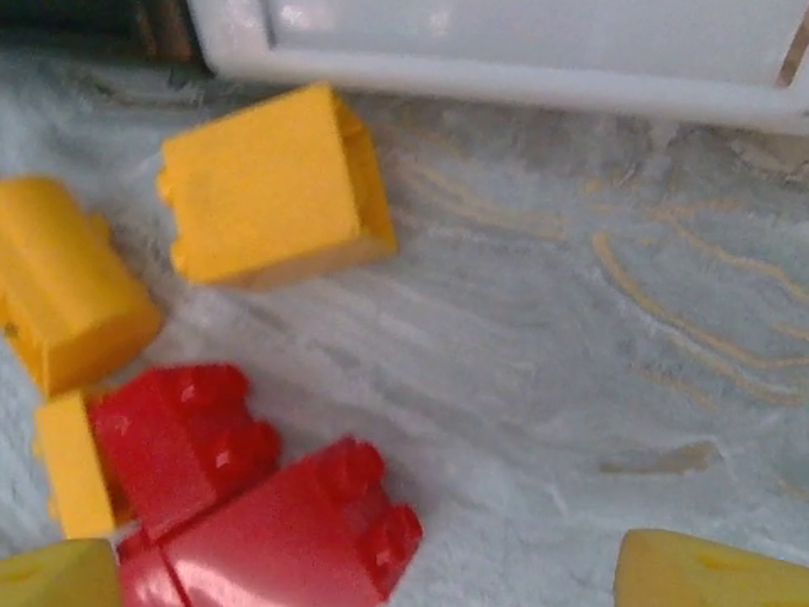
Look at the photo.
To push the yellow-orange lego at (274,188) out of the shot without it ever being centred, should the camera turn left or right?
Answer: right
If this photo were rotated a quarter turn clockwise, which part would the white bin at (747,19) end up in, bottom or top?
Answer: bottom
